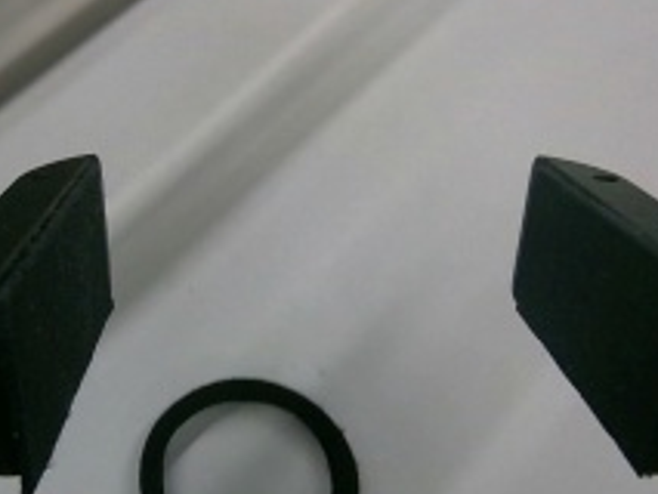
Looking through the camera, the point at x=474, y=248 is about eighteen centimetres away.
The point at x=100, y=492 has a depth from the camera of fifteen centimetres.
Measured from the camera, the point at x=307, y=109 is nineteen centimetres away.
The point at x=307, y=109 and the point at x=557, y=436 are eleven centimetres apart.
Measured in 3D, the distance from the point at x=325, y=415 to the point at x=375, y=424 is one centimetre.
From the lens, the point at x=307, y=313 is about seventeen centimetres away.
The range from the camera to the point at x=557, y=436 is sixteen centimetres.
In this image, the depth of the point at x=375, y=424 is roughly sixteen centimetres.
